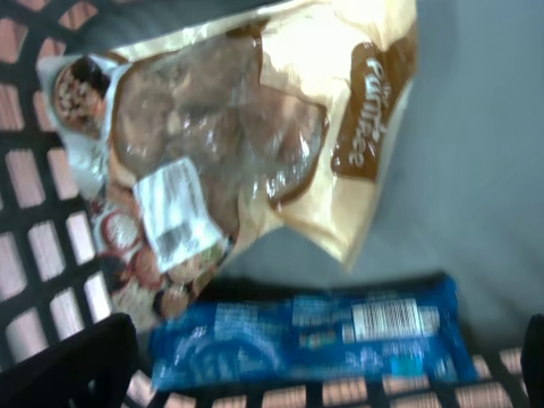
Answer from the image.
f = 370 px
What's the approach-axis offset to the blue packet at x=319, y=338 from the fingertips? (Unit: metres)
Answer:
0.08
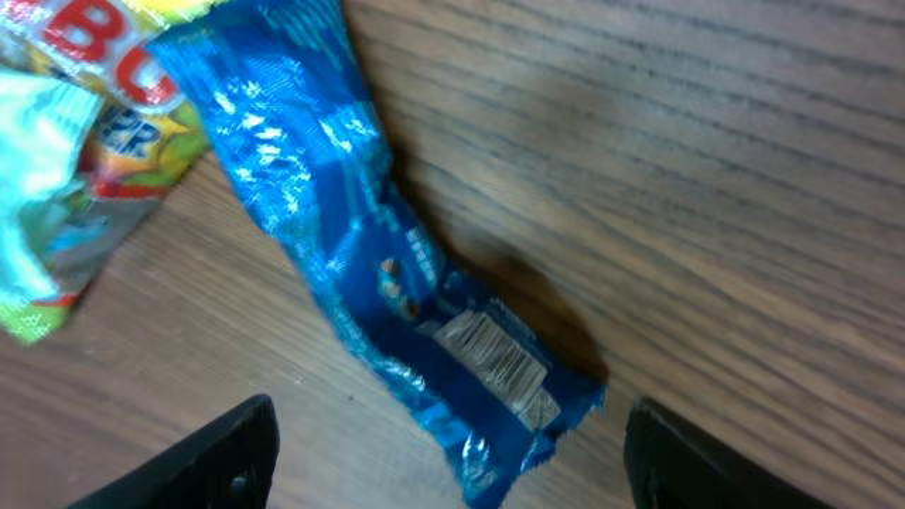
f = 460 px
What's the approach-axis offset to the long blue packet at x=259, y=58 from the fingertips? (Unit: metres)
Answer:
0.07
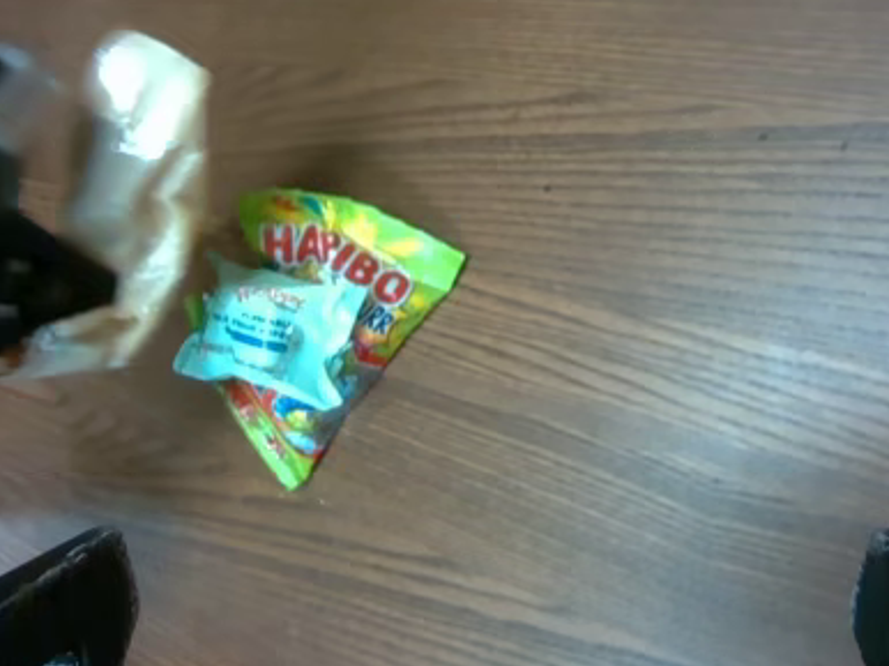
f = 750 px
What's the approach-axis offset to the colourful packet at x=321, y=238 from the fingertips? (Unit: metres)
Answer:
0.35
